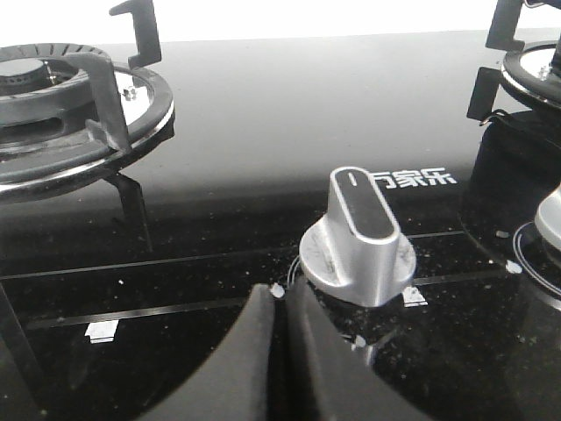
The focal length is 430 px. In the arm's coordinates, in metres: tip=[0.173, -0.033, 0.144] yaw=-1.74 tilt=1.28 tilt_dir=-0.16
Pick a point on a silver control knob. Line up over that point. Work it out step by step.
Silver control knob: at (359, 246)
Where the gripper would land: (277, 381)
Offset right in the picture ≈ 0.025 m
Offset up in the picture ≈ 0.025 m
Picture right, in the arm's axes = (cos(yaw), sin(yaw)) = (cos(-1.74), sin(-1.74)) = (-0.168, -0.986)
Picture up, in the arm's axes = (-sin(yaw), cos(yaw)) = (0.986, -0.168)
Move = offset right × picture right + offset up × picture up = 0.025 × (-0.168, -0.986) + 0.025 × (0.986, -0.168) = (0.020, -0.029) m
Target = tip + move = (0.173, -0.033) + (0.020, -0.029) = (0.193, -0.062) m
Distance to move = √(0.020² + (-0.029)²) = 0.035 m
Lined up before moving (within 0.02 m)? 0.035 ≥ 0.02, so no
